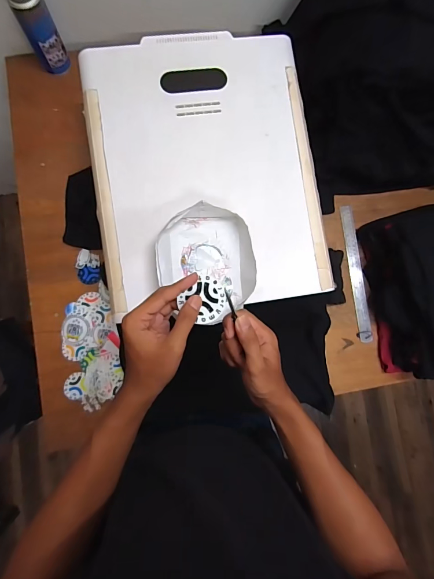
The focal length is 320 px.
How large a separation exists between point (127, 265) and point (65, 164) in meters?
0.366

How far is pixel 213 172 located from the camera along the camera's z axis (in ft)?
1.924

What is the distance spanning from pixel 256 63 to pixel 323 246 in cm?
37.1

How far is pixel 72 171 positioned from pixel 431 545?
208.0cm

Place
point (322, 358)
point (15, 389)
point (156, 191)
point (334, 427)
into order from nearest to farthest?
point (156, 191)
point (322, 358)
point (15, 389)
point (334, 427)

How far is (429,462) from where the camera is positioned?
4.954 ft

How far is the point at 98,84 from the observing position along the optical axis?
0.589 m

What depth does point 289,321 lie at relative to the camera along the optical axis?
75.0cm

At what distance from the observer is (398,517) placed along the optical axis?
1501mm

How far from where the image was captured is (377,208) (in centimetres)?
79.2

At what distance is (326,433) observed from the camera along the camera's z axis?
1.448m

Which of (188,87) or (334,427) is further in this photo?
(334,427)

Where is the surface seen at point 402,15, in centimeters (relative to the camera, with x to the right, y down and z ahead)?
(29.9, -44.1, 52.0)

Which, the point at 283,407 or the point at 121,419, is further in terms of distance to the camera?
the point at 283,407

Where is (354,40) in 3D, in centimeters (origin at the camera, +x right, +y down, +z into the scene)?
(24.5, -44.4, 57.5)

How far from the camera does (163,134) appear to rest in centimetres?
58.7

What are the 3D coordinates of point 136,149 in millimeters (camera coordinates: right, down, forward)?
(-145, -252, 579)

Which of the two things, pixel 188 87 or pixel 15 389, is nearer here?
pixel 188 87

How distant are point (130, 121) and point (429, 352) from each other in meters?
0.734

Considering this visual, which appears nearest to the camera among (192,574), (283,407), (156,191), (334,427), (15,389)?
(192,574)

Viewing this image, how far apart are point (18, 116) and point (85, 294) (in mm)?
440

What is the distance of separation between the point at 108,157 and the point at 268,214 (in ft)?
0.997

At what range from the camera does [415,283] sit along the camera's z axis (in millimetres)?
655
